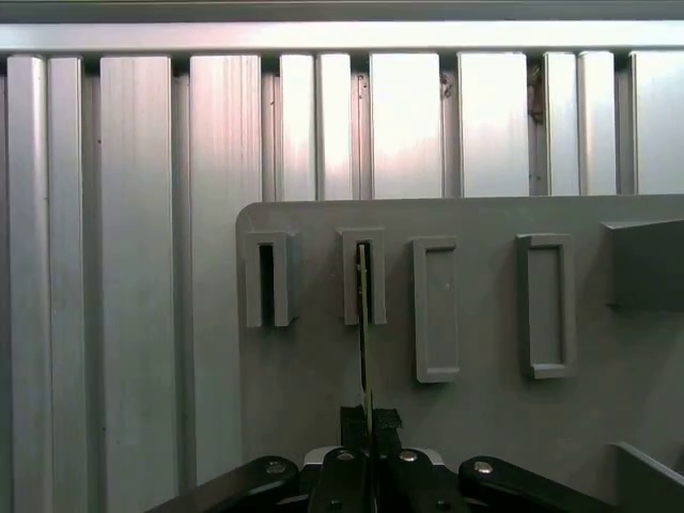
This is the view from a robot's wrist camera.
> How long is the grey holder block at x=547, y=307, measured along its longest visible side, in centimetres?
Estimated 5.7 cm.
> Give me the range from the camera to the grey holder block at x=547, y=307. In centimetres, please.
17.0 cm from the camera.
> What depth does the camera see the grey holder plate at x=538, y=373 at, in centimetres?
That's 16.8 cm.
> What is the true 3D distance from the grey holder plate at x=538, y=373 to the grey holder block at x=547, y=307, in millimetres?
Around 27 mm.
